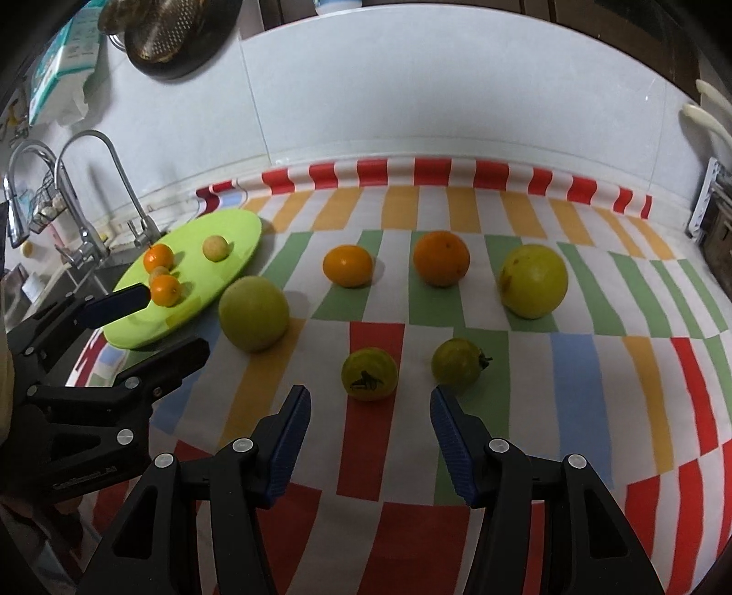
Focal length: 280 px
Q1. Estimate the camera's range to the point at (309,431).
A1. Estimated at 14.4 centimetres.

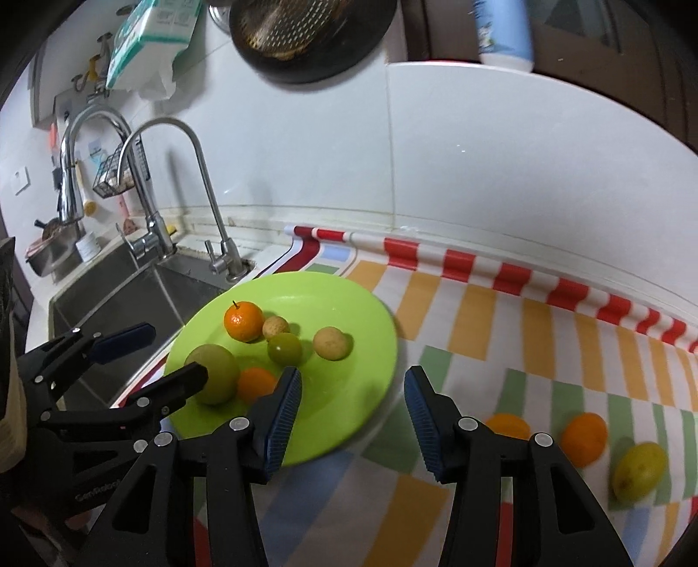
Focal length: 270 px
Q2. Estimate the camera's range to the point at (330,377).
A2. Estimated at 21.1 centimetres.

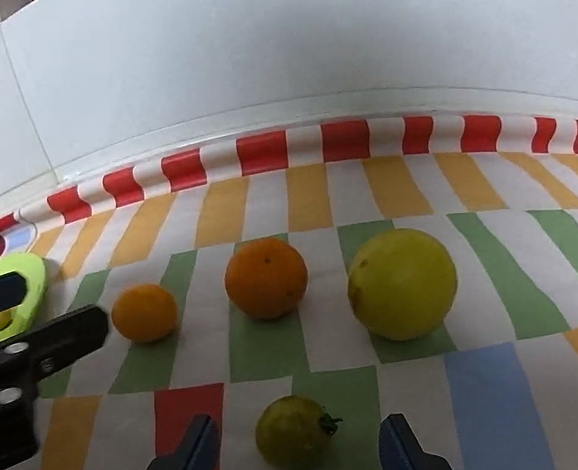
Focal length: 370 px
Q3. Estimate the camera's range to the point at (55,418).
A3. Estimated at 15.6 centimetres.

